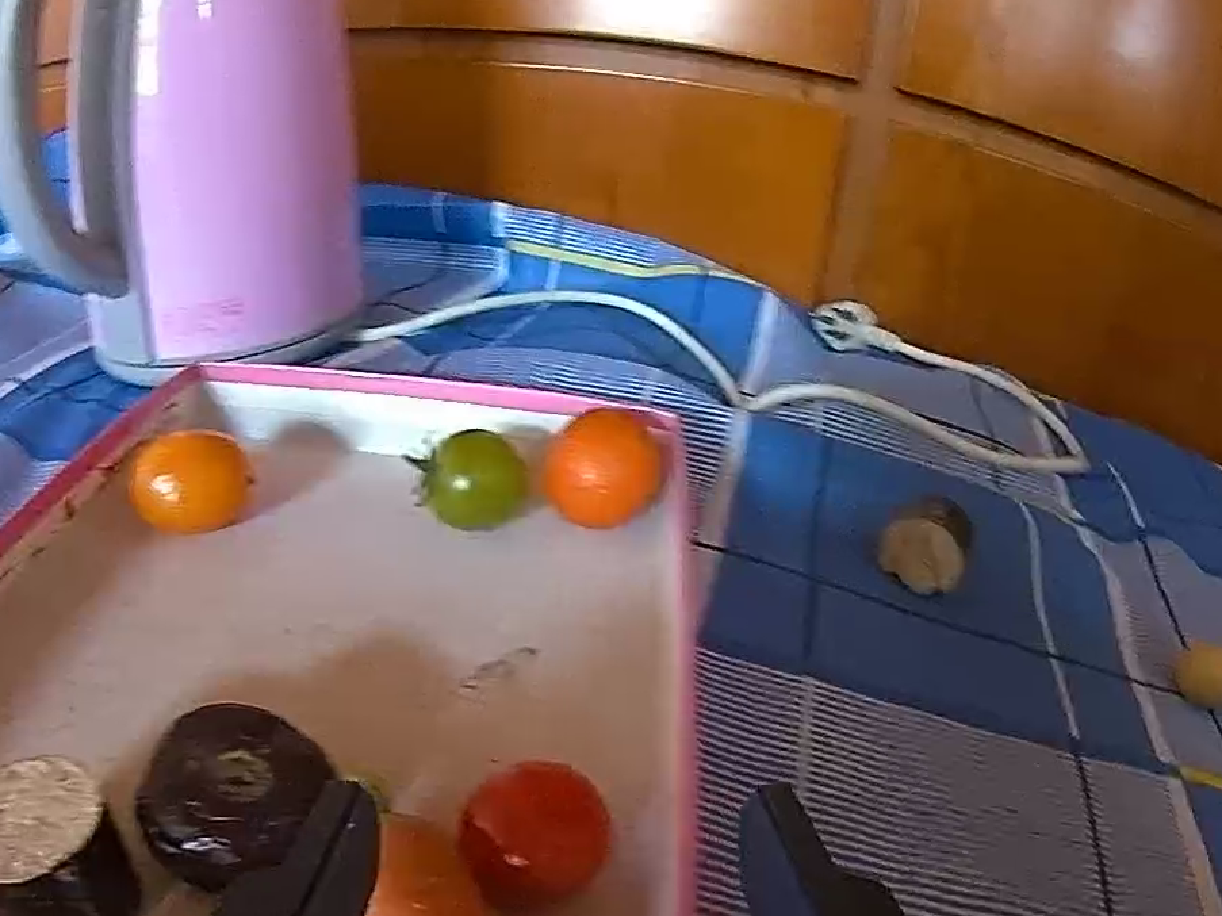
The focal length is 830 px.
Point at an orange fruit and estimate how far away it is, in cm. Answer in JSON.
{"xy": [604, 464], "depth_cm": 25.4}
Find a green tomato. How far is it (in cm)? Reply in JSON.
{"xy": [477, 483], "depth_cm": 24.9}
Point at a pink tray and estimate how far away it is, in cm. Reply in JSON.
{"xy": [431, 654], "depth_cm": 21.8}
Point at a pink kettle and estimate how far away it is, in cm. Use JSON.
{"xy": [213, 226], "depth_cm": 30.7}
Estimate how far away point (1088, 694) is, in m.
0.242
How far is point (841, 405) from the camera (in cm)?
36.9
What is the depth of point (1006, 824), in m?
0.193
